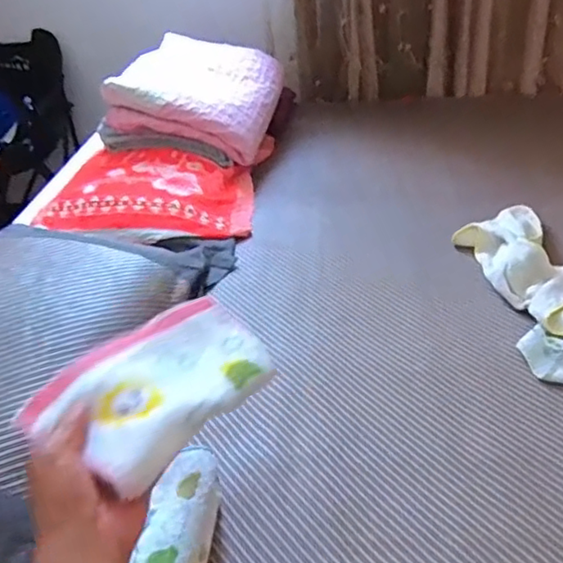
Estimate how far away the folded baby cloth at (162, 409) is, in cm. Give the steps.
Edge pixels: (83, 458), (237, 319)
True span ≈ 17.9 cm
Span in pixels = sqrt((237 - 83)^2 + (458 - 319)^2) = 207 px
Focal length ≈ 590 px
Depth = focal length * true span / span in pixels = 590 * 17.9 / 207 = 51.0 cm
